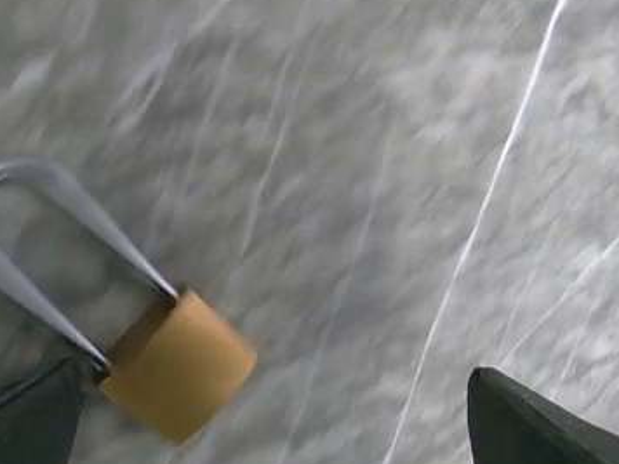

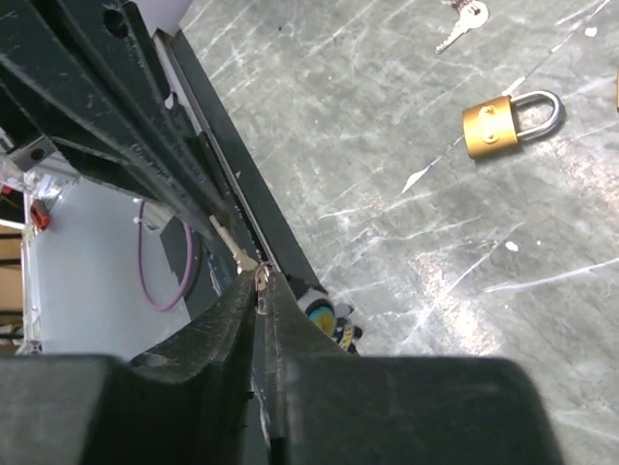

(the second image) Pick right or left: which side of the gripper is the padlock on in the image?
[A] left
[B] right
[B]
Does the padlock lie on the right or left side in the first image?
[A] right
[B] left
[B]
